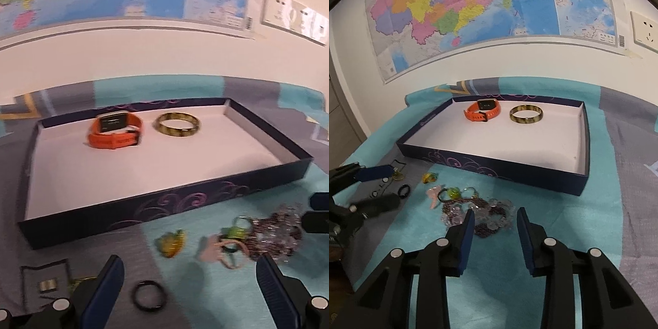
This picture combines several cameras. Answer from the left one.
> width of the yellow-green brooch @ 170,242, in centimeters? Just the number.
2.3
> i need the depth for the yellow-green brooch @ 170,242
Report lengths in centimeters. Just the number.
16.3
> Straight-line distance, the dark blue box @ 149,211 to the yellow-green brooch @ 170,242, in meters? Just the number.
0.030
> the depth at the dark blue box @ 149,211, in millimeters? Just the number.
175
